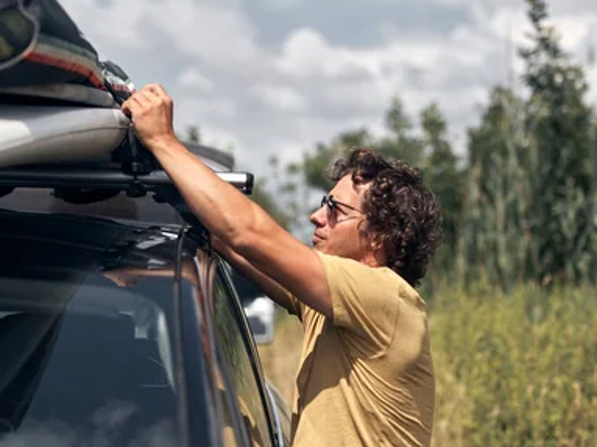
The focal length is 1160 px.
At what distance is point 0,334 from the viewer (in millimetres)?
2440

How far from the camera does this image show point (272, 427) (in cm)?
320

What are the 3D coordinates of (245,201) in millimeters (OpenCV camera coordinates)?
(-130, -54, 2855)

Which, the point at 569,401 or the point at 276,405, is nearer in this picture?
the point at 276,405

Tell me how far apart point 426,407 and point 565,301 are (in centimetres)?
672

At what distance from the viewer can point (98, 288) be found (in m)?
2.37

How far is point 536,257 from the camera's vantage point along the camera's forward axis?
11320 mm

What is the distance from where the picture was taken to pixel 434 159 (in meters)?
16.6

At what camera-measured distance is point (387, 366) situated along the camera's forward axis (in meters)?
3.07

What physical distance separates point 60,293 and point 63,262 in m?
0.11

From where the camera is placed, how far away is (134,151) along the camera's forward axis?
2850mm

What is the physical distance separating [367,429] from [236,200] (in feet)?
2.39

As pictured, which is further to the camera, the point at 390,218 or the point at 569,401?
the point at 569,401

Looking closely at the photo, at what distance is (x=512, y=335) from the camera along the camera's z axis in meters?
8.07

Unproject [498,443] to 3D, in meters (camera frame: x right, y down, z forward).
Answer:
(1.13, 1.25, 6.56)

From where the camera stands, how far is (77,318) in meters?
2.33

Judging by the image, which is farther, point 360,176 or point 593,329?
point 593,329

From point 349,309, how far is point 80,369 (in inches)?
36.0

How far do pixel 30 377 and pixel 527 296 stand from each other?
7763 millimetres

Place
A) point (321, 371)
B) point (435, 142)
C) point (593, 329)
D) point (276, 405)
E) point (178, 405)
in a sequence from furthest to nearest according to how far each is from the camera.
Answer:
point (435, 142)
point (593, 329)
point (276, 405)
point (321, 371)
point (178, 405)

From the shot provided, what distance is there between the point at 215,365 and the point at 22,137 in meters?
0.57

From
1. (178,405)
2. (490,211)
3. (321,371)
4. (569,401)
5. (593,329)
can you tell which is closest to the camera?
(178,405)

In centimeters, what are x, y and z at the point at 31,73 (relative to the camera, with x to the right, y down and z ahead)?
(-49, -28, 215)
